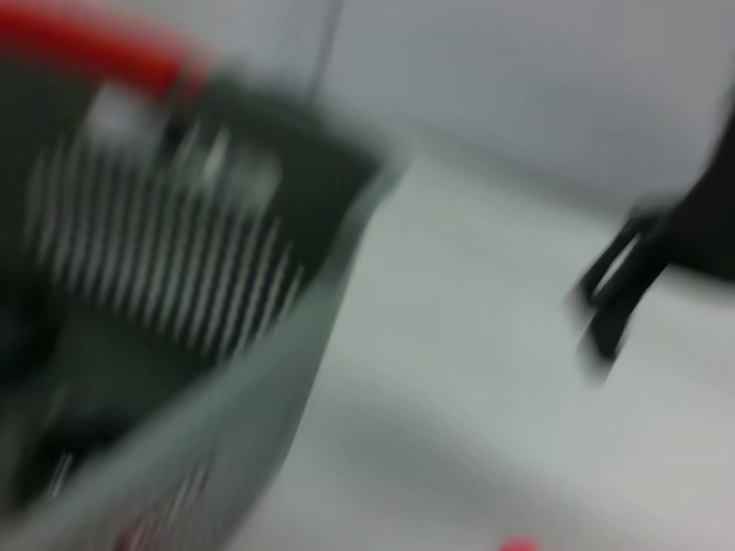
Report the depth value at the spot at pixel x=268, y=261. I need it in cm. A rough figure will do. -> 48
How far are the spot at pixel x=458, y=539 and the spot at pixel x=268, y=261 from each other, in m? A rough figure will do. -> 0.17
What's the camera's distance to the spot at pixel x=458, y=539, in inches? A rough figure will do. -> 18
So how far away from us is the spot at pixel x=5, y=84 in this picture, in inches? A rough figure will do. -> 19
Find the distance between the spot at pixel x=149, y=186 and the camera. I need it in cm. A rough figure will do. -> 49
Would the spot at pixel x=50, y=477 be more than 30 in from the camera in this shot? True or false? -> false
